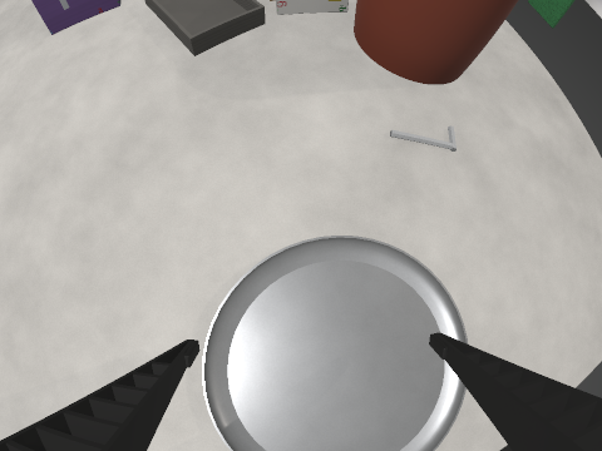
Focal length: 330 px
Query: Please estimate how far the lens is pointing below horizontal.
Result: 72 degrees.
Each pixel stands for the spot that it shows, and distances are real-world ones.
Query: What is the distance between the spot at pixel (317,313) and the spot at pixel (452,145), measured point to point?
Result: 143 mm.
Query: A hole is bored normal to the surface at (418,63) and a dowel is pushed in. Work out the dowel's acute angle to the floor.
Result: 5 degrees.
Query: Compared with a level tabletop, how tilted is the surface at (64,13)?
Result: 90 degrees.
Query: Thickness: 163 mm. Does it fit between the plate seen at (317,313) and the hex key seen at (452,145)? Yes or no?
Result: No.
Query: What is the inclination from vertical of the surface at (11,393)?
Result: 90 degrees.
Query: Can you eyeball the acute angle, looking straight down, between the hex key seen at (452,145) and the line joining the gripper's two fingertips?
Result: 8 degrees.
